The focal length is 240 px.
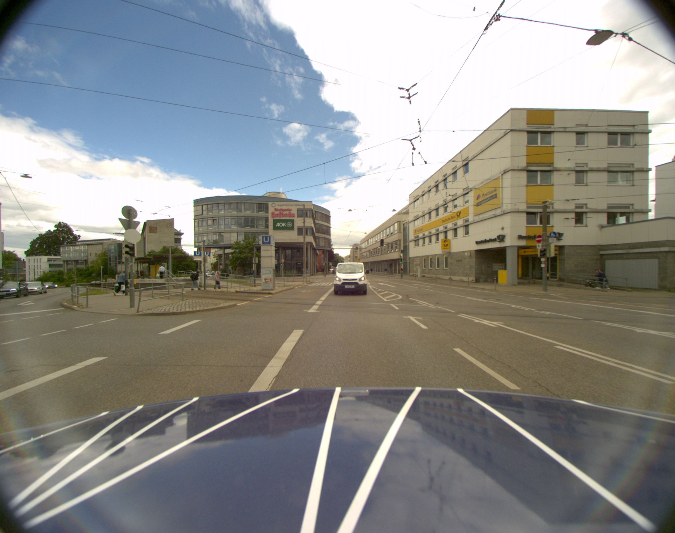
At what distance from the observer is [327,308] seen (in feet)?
31.7

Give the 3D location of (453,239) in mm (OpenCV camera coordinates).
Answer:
(14155, -3649, 29207)

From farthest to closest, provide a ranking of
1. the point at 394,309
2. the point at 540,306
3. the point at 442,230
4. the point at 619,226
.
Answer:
the point at 442,230, the point at 619,226, the point at 540,306, the point at 394,309

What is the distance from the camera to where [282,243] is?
162ft

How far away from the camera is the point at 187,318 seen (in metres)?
8.11

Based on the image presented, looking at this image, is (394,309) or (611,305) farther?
(611,305)

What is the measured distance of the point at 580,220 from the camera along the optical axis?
21197mm

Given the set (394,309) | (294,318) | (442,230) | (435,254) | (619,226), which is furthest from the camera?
(435,254)

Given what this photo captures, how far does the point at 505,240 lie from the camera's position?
20690 mm

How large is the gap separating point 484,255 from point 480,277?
234 cm

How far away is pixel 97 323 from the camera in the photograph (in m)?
7.90

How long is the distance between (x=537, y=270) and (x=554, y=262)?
1.79 meters

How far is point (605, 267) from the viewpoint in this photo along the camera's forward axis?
794 inches

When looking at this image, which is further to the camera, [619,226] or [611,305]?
[619,226]

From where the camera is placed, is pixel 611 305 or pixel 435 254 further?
pixel 435 254

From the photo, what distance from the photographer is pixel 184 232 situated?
72961mm

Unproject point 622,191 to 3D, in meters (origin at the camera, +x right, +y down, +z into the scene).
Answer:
(24.41, -6.65, 20.39)

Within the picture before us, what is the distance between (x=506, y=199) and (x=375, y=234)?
55.5m

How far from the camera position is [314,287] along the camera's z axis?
20790 millimetres

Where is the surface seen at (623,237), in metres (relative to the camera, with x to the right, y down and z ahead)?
(22.75, -2.56, 18.97)

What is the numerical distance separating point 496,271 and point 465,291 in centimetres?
1135

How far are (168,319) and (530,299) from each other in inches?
671

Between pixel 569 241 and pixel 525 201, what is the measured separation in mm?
5234
